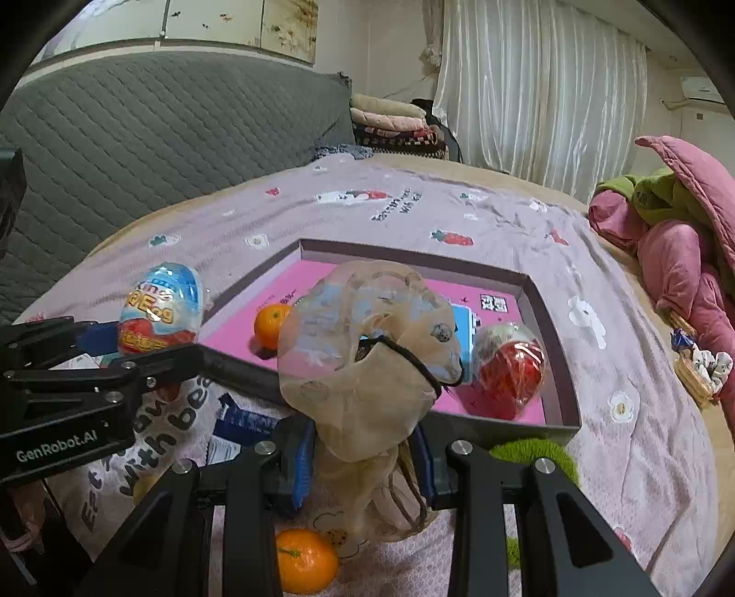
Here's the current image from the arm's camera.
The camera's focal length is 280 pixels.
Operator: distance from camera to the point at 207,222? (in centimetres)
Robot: Approximately 48 cm.
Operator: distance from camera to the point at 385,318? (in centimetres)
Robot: Approximately 10 cm.
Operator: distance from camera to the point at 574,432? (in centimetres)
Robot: Approximately 13 cm.
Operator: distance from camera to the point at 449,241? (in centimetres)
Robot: Approximately 44 cm.
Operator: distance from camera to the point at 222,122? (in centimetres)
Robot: Approximately 69 cm.
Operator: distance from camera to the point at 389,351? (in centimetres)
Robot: Approximately 9 cm.
